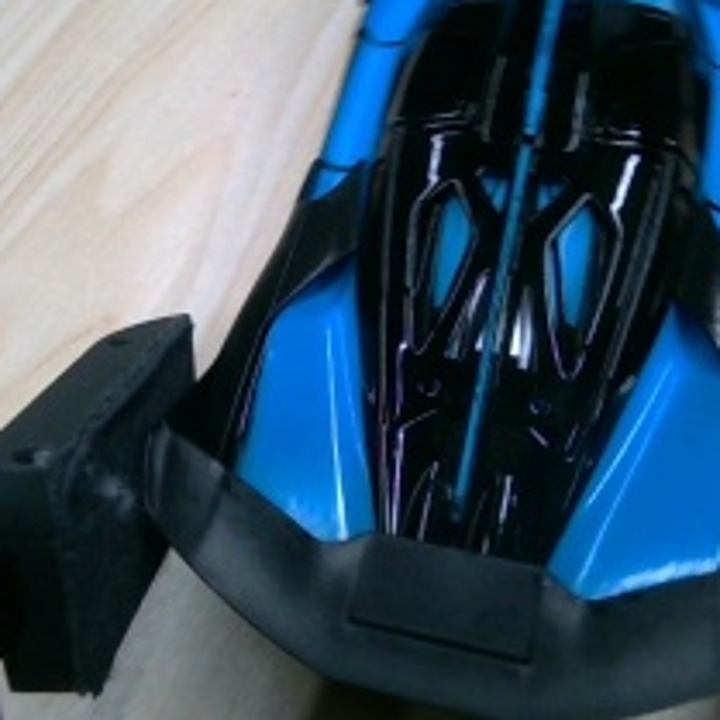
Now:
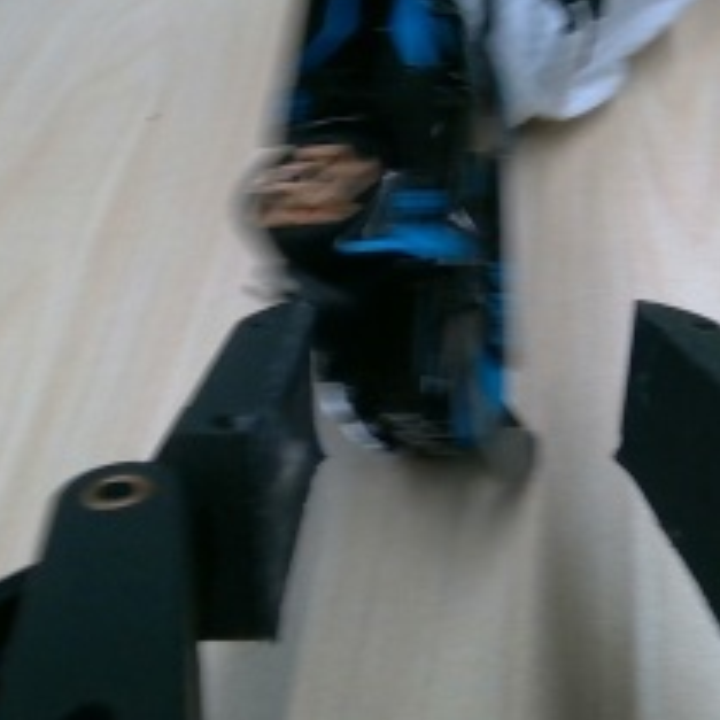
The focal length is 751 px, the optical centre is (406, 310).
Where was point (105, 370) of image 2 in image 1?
hidden
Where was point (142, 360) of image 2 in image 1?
hidden
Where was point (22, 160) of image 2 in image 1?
out of view
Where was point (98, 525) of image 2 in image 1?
on the gripper
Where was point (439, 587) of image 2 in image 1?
out of view
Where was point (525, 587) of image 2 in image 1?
out of view
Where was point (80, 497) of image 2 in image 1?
on the gripper
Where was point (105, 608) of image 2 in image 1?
on the gripper
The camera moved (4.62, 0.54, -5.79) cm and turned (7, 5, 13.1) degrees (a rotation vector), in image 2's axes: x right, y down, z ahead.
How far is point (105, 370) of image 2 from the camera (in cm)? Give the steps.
In image 1: hidden, so can't triangulate
Depth: about 18.1 cm
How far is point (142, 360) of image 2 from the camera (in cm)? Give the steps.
In image 1: hidden, so can't triangulate
Depth: about 18.1 cm
